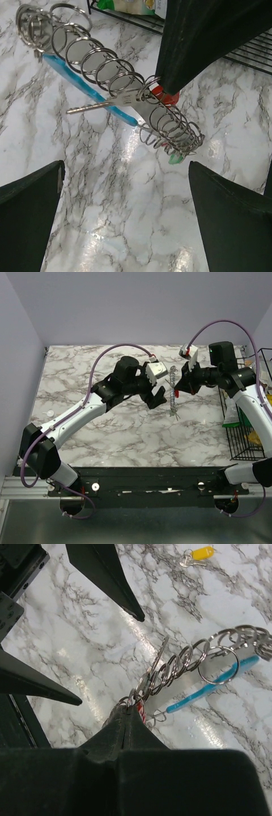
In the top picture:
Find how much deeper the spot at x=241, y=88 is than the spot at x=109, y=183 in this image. 63mm
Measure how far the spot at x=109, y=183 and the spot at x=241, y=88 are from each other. 319mm
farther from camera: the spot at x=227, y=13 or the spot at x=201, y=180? The spot at x=201, y=180
